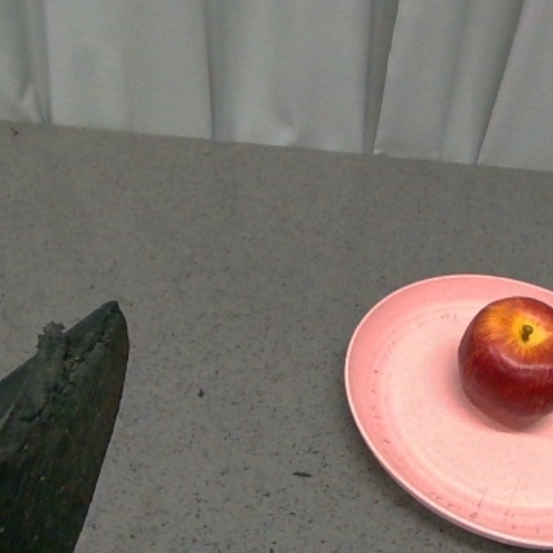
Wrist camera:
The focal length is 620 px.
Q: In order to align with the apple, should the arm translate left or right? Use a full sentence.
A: The side of the gripper that the apple is on is the right.
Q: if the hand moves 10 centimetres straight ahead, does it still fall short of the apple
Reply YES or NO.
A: YES
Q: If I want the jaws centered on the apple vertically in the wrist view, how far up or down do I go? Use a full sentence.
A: The up/down move of the end effector in its own frame that lines it up with the apple is 20.8 centimetres down.
